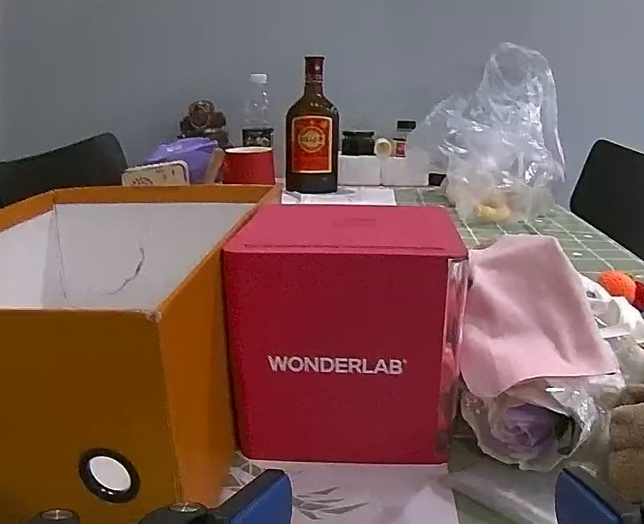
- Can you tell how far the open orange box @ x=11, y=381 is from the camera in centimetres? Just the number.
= 23.5
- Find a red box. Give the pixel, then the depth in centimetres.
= x=340, y=332, 31.8 centimeters
